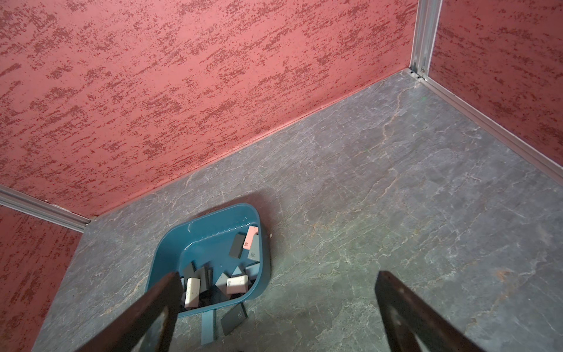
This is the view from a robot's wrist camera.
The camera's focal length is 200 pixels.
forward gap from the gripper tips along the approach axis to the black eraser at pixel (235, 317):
14.0 centimeters
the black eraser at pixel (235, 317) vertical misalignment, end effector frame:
27.6 centimeters down
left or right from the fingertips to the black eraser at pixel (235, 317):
left
